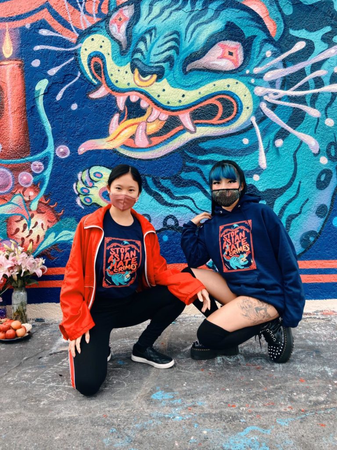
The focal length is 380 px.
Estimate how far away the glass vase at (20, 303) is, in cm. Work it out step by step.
Opposite edges: (22, 288), (23, 323)
True size ≈ 33.9 cm
Apparent size = √((23 − 22)² + (323 − 288)²) = 35 px
Distance = focal length × true size / apparent size = 380 × 33.9 / 35 = 368.1 cm
